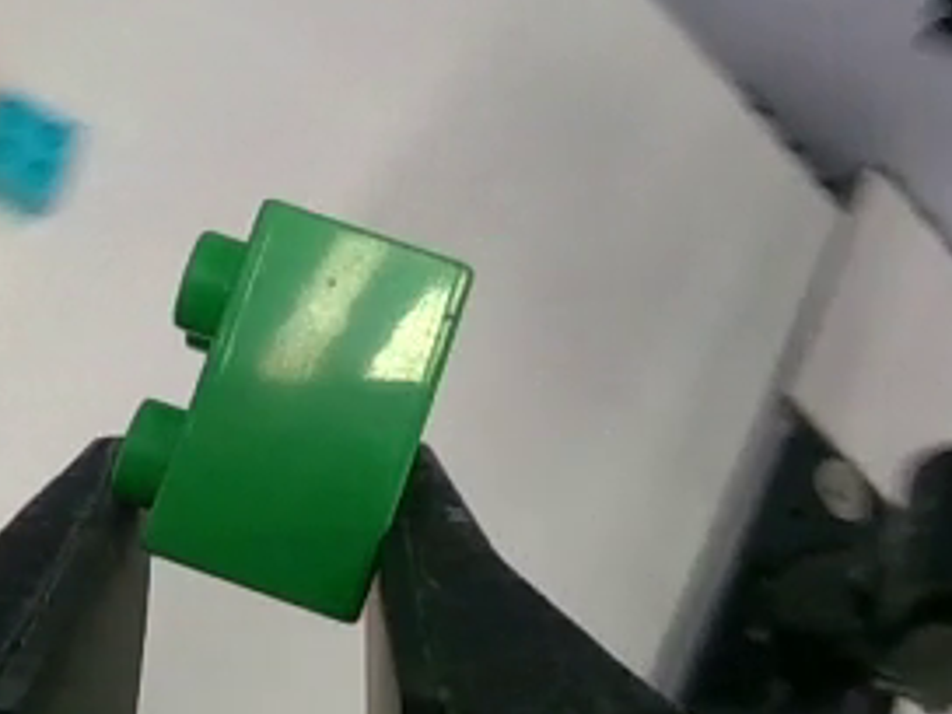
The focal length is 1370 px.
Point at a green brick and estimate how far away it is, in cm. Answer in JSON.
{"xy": [274, 481], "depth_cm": 11.9}
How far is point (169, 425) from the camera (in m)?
0.122
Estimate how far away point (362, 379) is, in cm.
12.1
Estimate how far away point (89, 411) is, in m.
0.464
